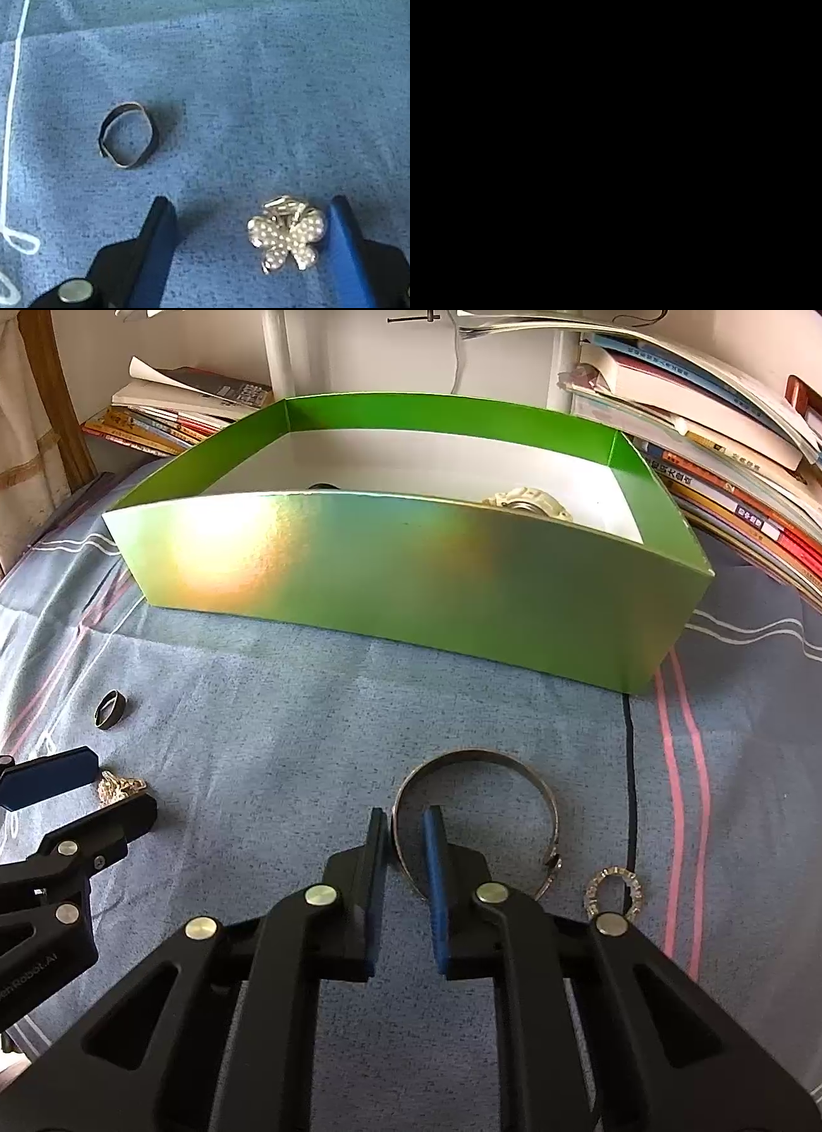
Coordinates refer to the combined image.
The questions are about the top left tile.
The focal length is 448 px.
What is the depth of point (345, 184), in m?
0.134
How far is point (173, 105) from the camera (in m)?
0.148
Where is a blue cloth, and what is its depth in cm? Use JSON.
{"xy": [248, 40], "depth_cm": 16.0}
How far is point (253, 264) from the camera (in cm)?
12.2
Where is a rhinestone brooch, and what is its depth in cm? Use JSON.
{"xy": [284, 234], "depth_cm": 12.1}
